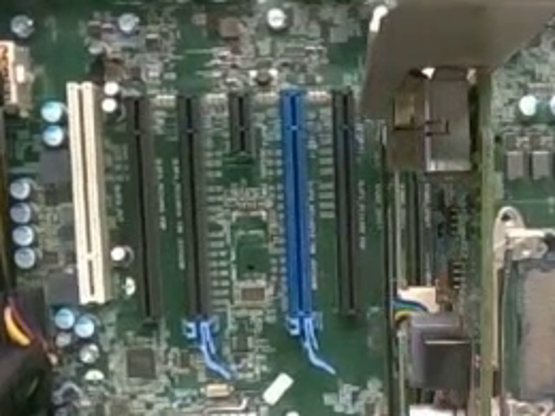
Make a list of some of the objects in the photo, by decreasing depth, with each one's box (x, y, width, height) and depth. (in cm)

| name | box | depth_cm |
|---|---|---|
| black RAM slot | [331, 90, 28, 224] | 33.5 |
| black RAM slot | [122, 98, 40, 222] | 33.3 |
| black RAM slot | [177, 96, 32, 222] | 33.0 |
| black RAM slot | [226, 92, 28, 66] | 33.0 |

